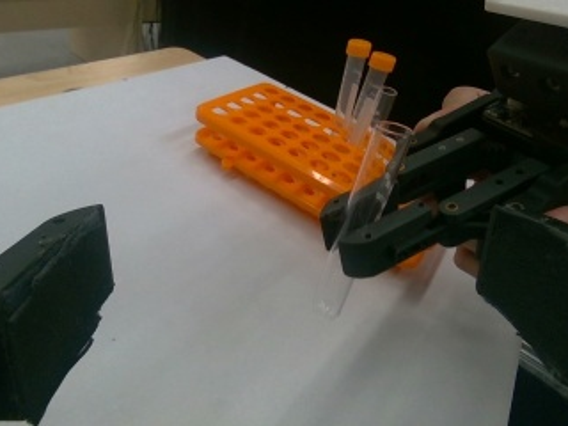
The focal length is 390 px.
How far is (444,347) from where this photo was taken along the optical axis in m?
0.282

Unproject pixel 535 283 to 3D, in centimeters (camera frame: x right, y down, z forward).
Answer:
(5.0, 1.4, 8.1)

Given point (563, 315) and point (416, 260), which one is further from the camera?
point (416, 260)

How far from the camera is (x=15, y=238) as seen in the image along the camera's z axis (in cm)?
25.5

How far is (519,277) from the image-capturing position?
8.5 centimetres

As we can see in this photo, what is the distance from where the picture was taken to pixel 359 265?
160 mm

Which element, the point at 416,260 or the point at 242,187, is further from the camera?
the point at 242,187

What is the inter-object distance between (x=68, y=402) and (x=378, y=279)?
0.755 feet

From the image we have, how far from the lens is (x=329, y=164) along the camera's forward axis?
339 mm

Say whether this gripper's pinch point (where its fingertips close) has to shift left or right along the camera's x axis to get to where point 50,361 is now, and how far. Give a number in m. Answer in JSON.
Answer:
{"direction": "left", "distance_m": 0.042}

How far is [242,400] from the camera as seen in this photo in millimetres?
215

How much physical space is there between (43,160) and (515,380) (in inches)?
15.98

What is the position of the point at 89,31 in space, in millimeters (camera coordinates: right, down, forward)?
(-924, -866, 1752)

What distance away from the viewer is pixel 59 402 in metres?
0.188

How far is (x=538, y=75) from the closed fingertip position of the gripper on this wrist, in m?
0.126

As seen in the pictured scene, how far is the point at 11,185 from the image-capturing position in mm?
290

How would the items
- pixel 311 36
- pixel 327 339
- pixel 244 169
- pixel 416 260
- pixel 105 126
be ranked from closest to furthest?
pixel 327 339 → pixel 416 260 → pixel 244 169 → pixel 105 126 → pixel 311 36

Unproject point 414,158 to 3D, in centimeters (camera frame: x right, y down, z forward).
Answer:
(6.2, -2.6, 18.8)

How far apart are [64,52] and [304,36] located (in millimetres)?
1426

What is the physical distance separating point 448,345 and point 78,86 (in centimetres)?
49.4

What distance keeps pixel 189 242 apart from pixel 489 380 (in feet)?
0.759

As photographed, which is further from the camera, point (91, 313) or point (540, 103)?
point (540, 103)

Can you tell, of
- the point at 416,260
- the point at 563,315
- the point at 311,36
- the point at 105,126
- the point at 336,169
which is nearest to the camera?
the point at 563,315

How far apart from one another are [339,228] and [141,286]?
154 millimetres

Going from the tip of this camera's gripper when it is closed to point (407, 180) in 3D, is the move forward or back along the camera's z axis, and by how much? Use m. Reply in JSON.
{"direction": "forward", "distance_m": 0.070}

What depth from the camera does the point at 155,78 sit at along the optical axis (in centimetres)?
49.3

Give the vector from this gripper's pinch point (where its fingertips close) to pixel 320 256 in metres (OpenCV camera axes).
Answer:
(0.029, 0.028, 0.206)
